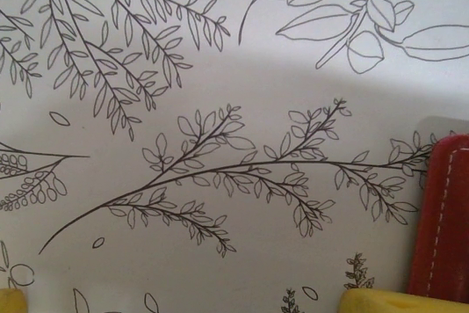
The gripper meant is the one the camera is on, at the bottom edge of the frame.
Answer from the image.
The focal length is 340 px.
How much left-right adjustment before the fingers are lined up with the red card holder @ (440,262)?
Should be 5.9 cm right.
